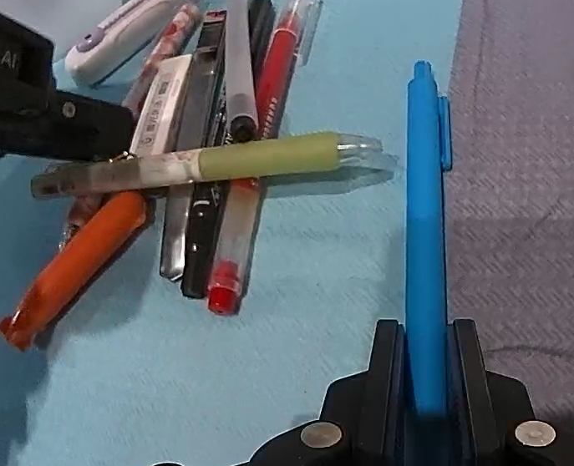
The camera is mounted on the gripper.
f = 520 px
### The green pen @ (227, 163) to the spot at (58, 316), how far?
Approximately 0.081 metres.

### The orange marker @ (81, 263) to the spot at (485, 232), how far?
Approximately 0.127 metres.

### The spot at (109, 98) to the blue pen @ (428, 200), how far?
Approximately 0.157 metres.

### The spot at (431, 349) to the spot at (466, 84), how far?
Approximately 0.098 metres.

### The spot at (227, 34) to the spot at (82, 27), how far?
Approximately 0.105 metres.

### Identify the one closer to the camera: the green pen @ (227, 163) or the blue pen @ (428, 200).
The blue pen is closest.

